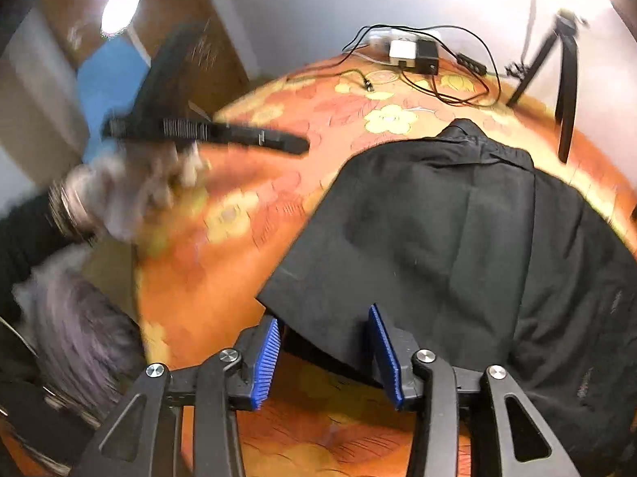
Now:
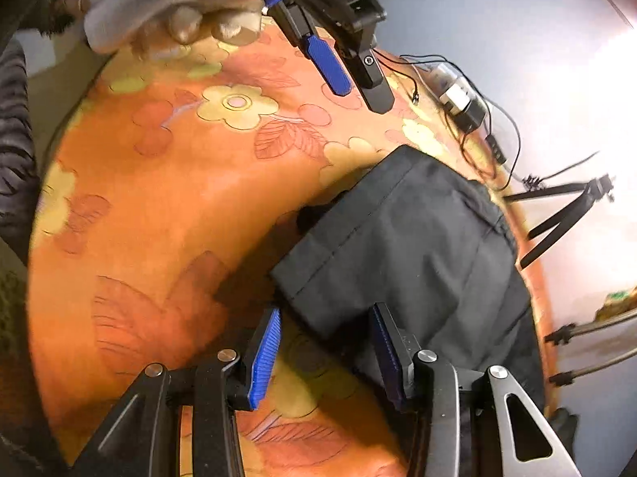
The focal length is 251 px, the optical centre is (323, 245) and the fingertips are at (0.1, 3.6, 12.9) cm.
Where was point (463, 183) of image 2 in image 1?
[422, 148]
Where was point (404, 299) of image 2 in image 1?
[392, 296]
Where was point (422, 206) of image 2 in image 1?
[378, 208]
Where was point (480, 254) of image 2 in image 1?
[473, 205]
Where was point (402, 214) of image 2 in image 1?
[361, 229]
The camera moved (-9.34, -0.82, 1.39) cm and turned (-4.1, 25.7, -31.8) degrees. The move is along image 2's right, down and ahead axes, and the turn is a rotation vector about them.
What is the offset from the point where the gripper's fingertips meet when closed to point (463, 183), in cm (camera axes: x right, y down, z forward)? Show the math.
In image 1: (422, 148)
Lens distortion: too large to triangulate
Depth by eye ≈ 18.7 cm
Right of the camera ≈ 12.0 cm
Down from the camera ≈ -5.3 cm
From the fingertips = (right, down, depth) − fingertips = (12.0, -5.3, 18.7) − (0.1, 3.6, 12.9) = (11.9, -8.9, 5.8) cm
Would the fingertips close on that exact spot? no
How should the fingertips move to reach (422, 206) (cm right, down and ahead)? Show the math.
In image 1: (378, 208)
Lens distortion: small
With the camera's turn undone = (378, 208) rotated by (4.1, -25.7, 31.8) degrees = (286, 194)
Disparity in x = 286 − 422 = -136 px
Pixels from centre = 286 − 323 = -37 px
Depth = (focal length × move right − pixels from centre × move ahead) ÷ disparity = (251 × (-9.34) − (-37) × 1.39) ÷ (-136) = (-2344.34 − (-51.43)) ÷ (-136) = -2292.91 ÷ (-136) = 16.9 cm
Right of the camera ≈ 7.0 cm
Down from the camera ≈ -2.8 cm
From the fingertips = (right, down, depth) − fingertips = (7.0, -2.8, 16.9) − (0.1, 3.6, 12.9) = (6.9, -6.4, 4.0) cm
Would the fingertips close on that exact spot? no
